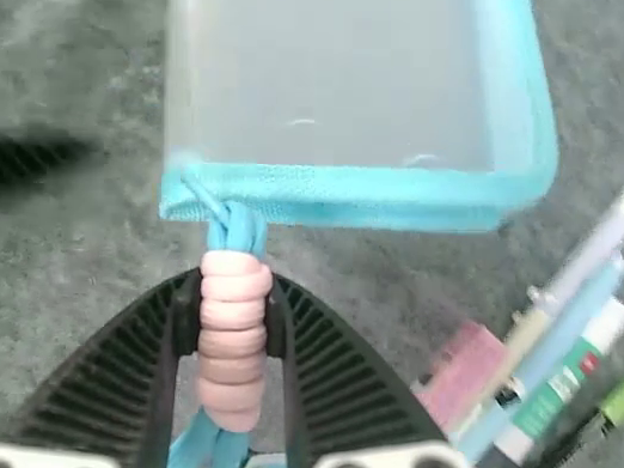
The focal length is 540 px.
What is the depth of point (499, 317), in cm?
24.6
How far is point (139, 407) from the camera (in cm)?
8.9
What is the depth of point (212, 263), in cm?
12.7
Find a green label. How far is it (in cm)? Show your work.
Pixel: (548, 400)
Opposite edges: (523, 431), (591, 346)
Size in the image = sqrt((591 - 523)^2 + (431 - 346)^2) = 109 px
True size: about 4.7 cm
Distance from the camera = focal length * true size / size in the image = 540 * 4.7 / 109 = 23.3 cm
